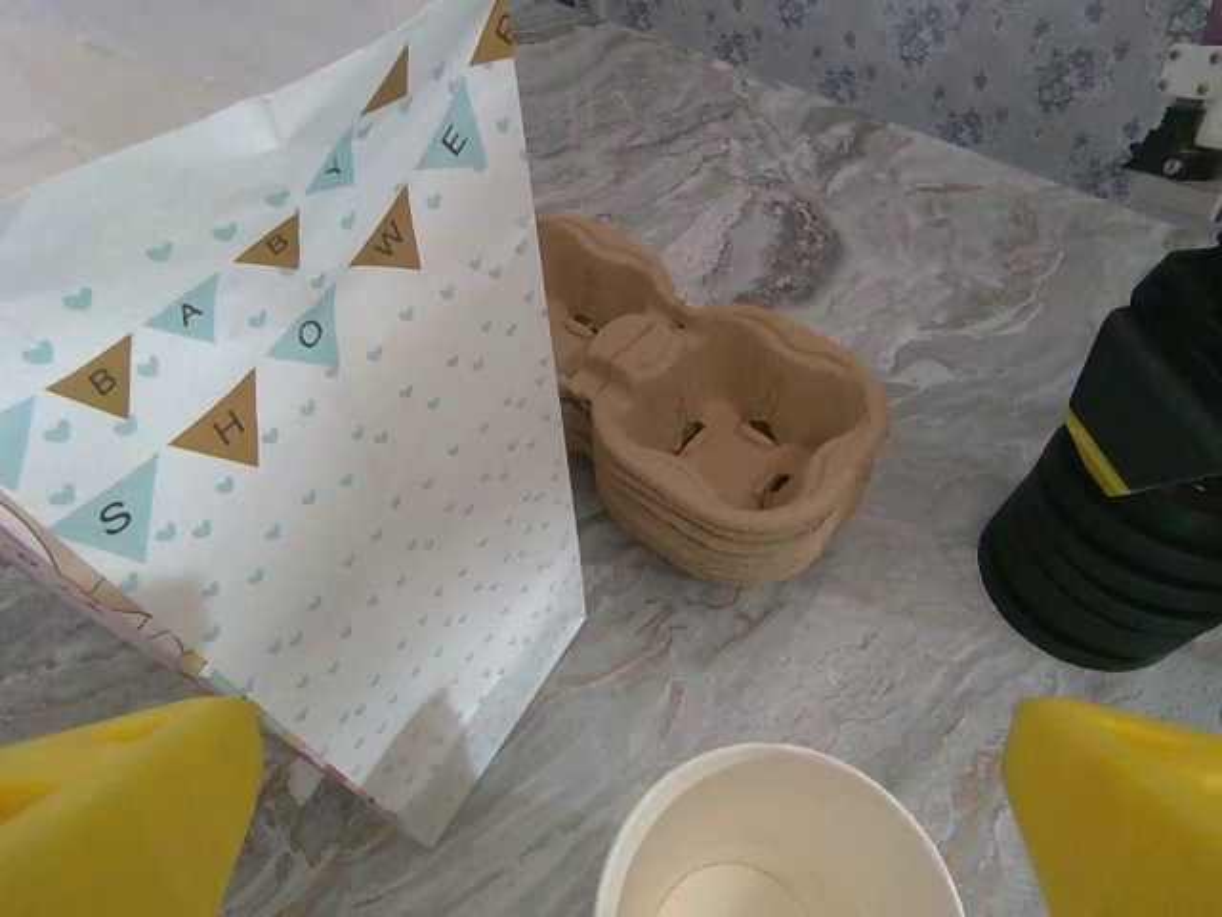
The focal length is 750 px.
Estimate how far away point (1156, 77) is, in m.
0.514
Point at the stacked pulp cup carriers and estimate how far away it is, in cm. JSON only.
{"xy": [716, 449], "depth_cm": 33.7}
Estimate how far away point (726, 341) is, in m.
0.336
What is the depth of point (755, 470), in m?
0.329
